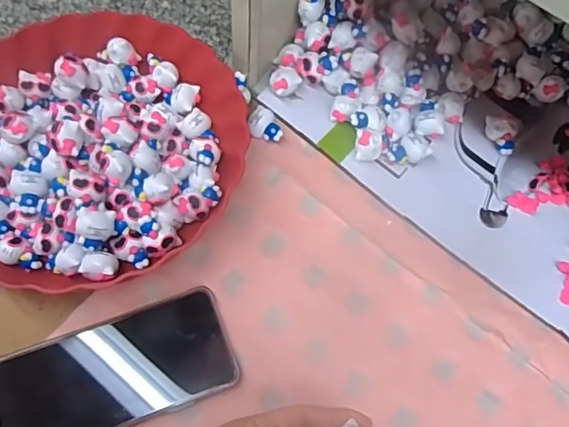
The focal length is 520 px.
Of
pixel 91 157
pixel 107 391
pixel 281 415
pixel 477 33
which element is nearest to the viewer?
pixel 281 415

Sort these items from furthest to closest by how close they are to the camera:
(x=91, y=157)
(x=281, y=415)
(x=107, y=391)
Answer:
(x=91, y=157)
(x=107, y=391)
(x=281, y=415)

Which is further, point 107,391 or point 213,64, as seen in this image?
point 213,64

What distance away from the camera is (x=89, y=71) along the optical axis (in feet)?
1.50

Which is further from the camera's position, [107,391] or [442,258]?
[442,258]

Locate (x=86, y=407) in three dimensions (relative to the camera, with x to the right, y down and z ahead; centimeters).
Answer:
(-14.0, 13.7, 36.3)

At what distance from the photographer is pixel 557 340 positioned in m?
0.40

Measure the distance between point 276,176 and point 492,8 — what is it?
0.781 ft

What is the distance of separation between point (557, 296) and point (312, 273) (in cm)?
19.2

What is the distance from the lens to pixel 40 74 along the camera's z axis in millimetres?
456

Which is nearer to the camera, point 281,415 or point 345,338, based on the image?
point 281,415

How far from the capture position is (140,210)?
0.39 metres

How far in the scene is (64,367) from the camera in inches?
14.51

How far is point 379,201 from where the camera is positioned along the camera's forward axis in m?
0.43

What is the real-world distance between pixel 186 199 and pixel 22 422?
7.53 inches

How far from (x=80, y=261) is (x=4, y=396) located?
104 mm

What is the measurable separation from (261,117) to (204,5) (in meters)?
0.16

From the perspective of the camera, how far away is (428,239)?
42.8 centimetres

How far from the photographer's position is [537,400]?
378mm

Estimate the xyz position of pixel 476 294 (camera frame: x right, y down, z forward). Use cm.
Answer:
(15.2, 6.4, 41.1)

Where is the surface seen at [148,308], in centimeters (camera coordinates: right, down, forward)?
(-10.3, 7.2, 39.3)

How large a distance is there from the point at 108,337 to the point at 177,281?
64 mm

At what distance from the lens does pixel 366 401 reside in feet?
1.24
